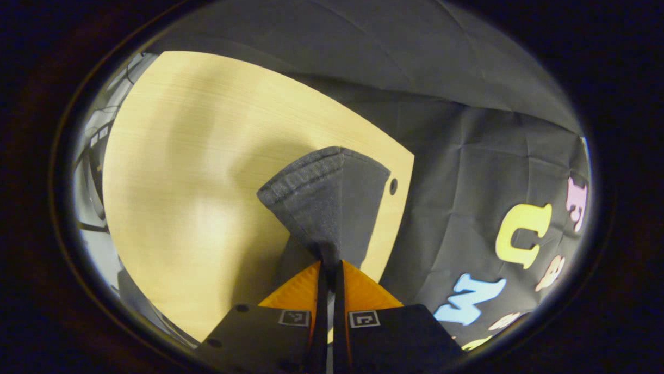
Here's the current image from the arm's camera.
How much greater is the camera distance to pixel 434,228 than to pixel 312,249 (centimeters)? Reply in plain English.
53.6 cm, approximately.
From the camera, how far is pixel 446,136 (centimeters)? Reply in plain English.
That's 75.8 cm.
whats closer to the camera pixel 347,304 or pixel 399,132
Reply in plain English.
It looks like pixel 347,304 is nearer.
Depth reading at pixel 345,302 (centimeters)? Reply in plain English.
Depth: 7.6 cm.
